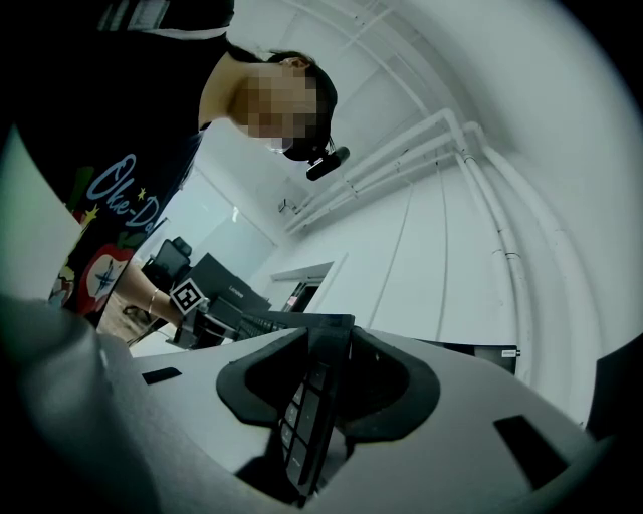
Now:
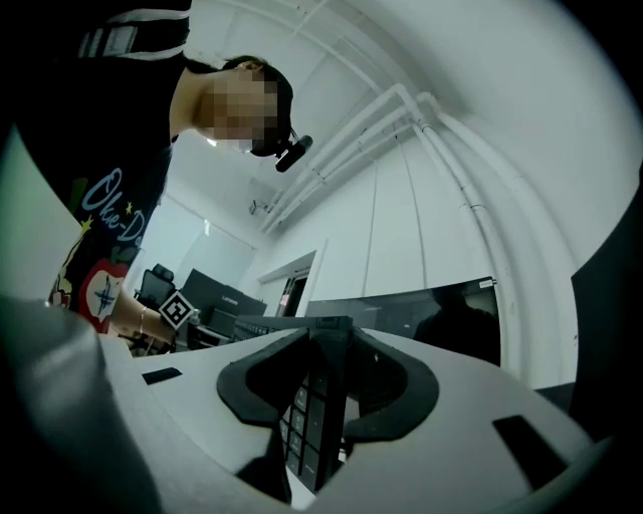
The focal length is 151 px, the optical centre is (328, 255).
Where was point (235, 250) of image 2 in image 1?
[256, 242]
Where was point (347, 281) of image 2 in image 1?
[357, 302]
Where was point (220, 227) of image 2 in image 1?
[247, 217]
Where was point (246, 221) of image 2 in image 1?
[273, 217]
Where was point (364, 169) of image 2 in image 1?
[398, 189]
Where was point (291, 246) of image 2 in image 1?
[310, 251]
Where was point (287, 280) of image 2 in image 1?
[299, 284]
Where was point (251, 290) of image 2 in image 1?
[261, 286]
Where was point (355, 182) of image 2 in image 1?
[387, 201]
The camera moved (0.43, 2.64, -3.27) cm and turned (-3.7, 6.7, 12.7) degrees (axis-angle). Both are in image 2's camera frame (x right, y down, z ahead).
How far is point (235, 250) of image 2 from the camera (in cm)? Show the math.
Match in image 1: (256, 242)
Lens distortion: too large to triangulate
Estimated depth ≈ 290.0 cm
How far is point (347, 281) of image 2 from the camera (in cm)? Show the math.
Match in image 1: (357, 302)
Lens distortion: small
Without the rotation = (357, 302) rotated by (3.7, -6.7, -12.7) degrees = (347, 285)
Shift in y = 285 - 281 = 4 px, too small to triangulate
Estimated depth ≈ 87.4 cm
